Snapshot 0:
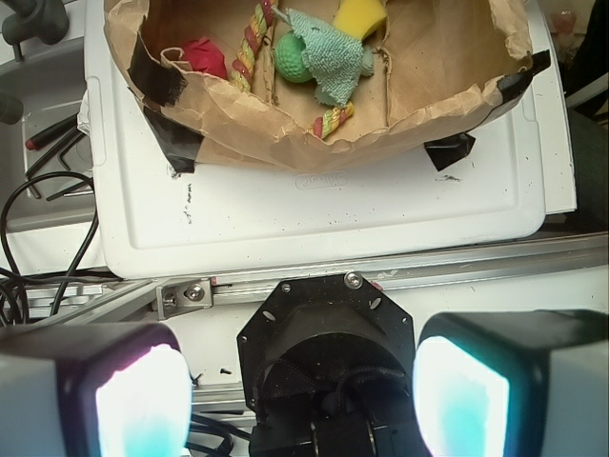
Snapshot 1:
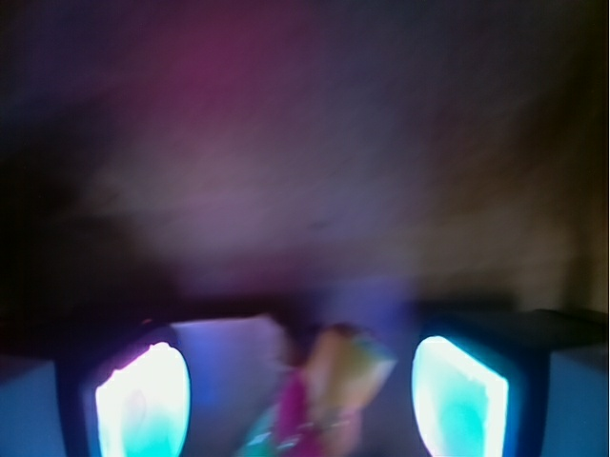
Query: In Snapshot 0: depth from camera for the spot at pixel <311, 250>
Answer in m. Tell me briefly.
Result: Around 0.289 meters.
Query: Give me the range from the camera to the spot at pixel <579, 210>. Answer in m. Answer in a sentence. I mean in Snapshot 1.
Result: The depth is 0.091 meters.
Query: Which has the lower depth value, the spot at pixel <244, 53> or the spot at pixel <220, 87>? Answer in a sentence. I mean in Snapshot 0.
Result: I'd say the spot at pixel <220, 87>.
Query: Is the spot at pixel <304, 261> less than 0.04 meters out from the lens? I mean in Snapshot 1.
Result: nope
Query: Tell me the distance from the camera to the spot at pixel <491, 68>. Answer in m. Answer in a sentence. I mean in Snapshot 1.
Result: Its depth is about 0.088 meters.
